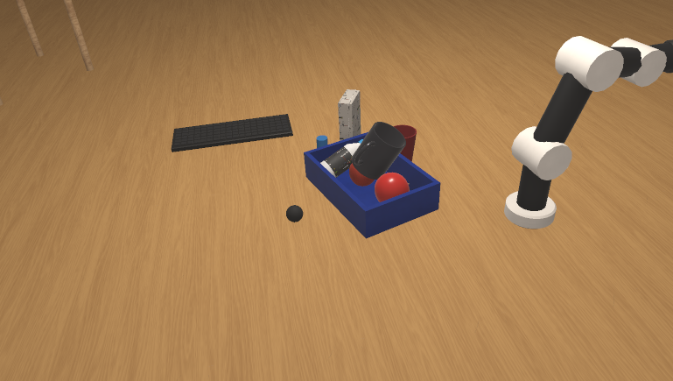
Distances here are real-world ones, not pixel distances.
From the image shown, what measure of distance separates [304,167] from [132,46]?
4.562ft

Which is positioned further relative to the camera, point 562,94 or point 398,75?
point 398,75

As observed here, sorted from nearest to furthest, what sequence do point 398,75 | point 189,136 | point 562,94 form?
1. point 562,94
2. point 189,136
3. point 398,75

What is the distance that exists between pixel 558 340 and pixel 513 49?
1.457 m

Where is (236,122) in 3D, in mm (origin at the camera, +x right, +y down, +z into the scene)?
(-312, -214, 1619)

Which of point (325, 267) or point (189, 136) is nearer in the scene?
point (325, 267)

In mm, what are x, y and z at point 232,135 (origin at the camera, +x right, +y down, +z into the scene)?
(-313, -166, 1554)

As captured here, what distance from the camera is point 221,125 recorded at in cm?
160.4

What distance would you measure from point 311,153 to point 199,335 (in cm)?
55.4

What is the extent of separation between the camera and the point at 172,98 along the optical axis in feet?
6.032

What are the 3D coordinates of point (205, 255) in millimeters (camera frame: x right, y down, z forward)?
(-286, 141, 1128)

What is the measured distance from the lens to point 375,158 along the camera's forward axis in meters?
1.195

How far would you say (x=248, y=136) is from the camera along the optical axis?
60.72 inches

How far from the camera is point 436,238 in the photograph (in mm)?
1136

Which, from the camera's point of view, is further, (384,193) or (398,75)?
(398,75)

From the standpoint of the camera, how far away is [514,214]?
114.9 cm

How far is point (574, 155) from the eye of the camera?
4.559 feet

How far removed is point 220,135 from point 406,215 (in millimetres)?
669

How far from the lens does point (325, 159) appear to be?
1.316 m

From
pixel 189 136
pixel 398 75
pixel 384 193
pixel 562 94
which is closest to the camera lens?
pixel 562 94

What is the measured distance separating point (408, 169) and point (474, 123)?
0.412m

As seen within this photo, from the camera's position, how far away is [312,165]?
1.298 m

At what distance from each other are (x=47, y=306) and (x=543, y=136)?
3.439 feet
